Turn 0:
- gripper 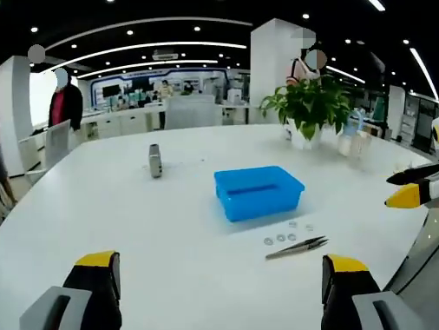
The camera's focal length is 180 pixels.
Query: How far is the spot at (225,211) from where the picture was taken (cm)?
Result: 34.2 centimetres.
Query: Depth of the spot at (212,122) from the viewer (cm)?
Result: I'd estimate 182.5 centimetres.
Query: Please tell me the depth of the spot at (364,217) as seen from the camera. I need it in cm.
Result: Around 31.0 centimetres.
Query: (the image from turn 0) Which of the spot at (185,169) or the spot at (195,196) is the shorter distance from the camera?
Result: Pretty sure it's the spot at (195,196).
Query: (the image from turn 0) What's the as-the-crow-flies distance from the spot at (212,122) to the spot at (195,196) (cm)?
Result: I get 149.0 centimetres.
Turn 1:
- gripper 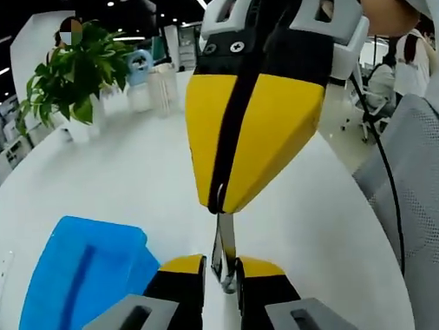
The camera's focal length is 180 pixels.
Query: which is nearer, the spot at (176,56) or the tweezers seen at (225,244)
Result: The tweezers seen at (225,244) sits closer.
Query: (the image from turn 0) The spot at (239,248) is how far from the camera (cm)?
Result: It's roughly 27.5 centimetres from the lens.
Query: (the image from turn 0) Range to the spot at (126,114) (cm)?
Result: I'd say 236.4 centimetres.
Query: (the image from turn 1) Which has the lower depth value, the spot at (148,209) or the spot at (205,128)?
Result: The closer one is the spot at (205,128).
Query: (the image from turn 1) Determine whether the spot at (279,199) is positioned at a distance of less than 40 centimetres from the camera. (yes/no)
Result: Yes.
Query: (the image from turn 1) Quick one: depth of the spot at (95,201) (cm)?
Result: It's roughly 23.9 centimetres from the lens.
